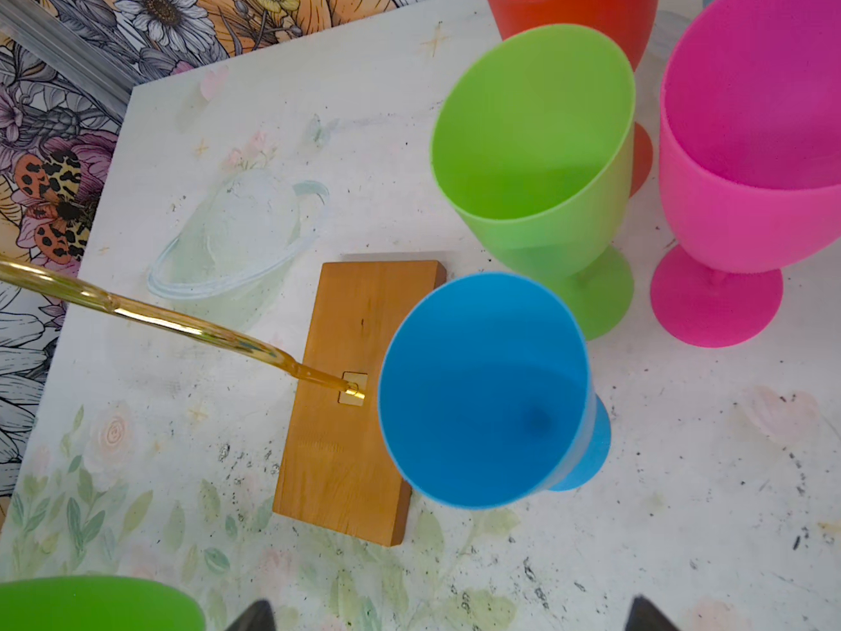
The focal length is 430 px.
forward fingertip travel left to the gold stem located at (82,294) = 4.9 inches
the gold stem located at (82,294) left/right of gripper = left
